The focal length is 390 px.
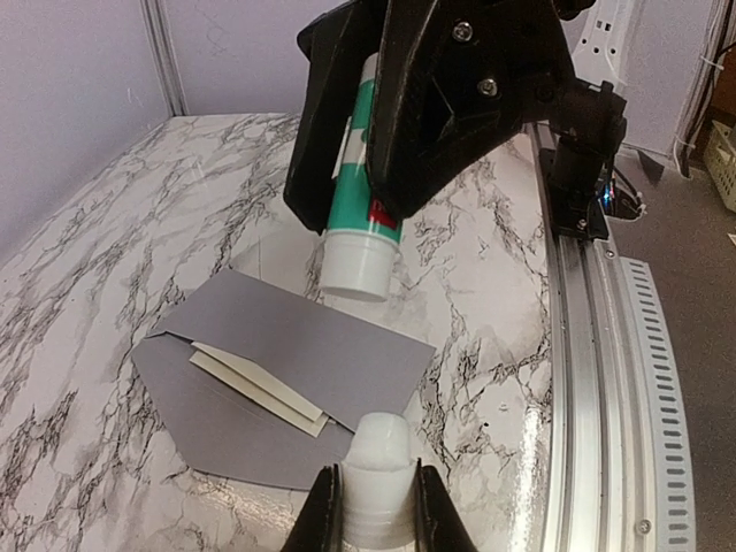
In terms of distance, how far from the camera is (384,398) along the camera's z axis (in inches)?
10.48

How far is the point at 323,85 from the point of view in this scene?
104 millimetres

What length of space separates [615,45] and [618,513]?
41.7 centimetres

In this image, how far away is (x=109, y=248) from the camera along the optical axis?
0.398 metres

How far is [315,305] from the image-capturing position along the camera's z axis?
1.077 ft

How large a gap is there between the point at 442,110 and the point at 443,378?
0.664 feet

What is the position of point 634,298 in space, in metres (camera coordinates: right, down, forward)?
(0.254, 0.014, 0.323)

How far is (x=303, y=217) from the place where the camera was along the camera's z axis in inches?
3.99

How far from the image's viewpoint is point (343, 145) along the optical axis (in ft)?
0.362

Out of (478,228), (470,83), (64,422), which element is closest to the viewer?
(470,83)

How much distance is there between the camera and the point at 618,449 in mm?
227

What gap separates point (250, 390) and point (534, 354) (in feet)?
0.712

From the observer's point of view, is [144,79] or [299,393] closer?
[299,393]

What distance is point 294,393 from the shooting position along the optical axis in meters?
0.257

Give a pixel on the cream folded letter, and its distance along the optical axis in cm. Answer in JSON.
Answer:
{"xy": [255, 383], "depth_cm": 26.4}

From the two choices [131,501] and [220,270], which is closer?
[131,501]

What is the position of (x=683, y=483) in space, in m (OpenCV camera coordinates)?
(0.230, 0.149, 0.200)
